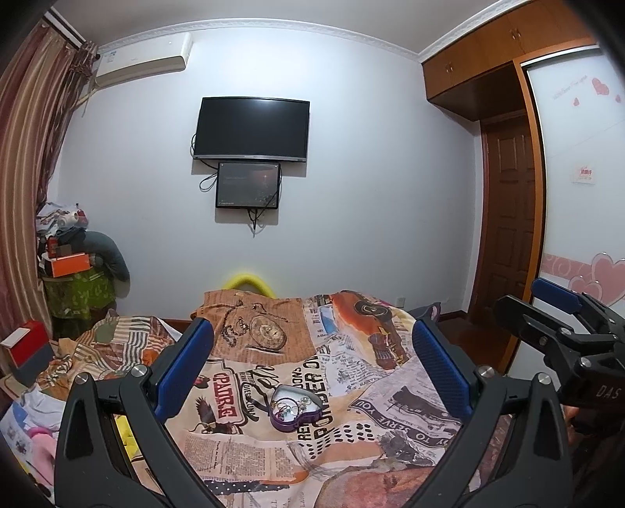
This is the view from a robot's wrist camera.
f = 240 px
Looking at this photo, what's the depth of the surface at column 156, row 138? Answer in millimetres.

about 1255 mm

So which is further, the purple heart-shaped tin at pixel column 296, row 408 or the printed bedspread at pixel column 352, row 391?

the printed bedspread

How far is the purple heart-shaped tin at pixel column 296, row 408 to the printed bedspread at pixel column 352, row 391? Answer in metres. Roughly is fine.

about 0.13 m

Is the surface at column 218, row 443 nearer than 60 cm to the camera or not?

yep

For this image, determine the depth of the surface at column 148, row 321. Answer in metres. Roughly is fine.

about 0.87 m

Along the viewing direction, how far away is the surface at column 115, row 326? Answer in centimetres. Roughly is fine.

about 79 cm

